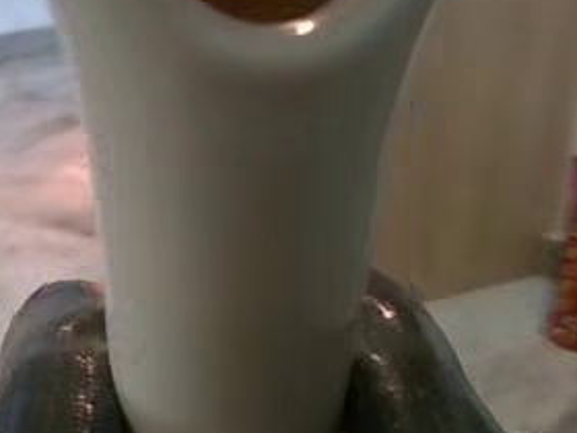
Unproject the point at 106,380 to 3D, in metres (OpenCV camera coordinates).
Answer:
(-0.015, 0.013, 0.066)

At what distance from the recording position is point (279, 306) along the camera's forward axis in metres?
0.060

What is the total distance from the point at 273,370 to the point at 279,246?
1.0 cm

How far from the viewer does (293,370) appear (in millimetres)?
63

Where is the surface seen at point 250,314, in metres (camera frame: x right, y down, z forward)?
(-0.003, 0.007, 0.060)

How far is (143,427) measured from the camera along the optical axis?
0.066 metres

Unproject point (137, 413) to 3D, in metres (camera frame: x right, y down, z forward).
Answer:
(-0.012, 0.016, 0.066)

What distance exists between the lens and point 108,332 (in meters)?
0.067

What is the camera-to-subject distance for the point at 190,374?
0.062 m

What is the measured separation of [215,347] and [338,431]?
0.66 inches

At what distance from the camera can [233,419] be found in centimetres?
6.4

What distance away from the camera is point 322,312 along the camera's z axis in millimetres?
63

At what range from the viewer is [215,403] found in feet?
0.206

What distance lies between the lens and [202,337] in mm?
60
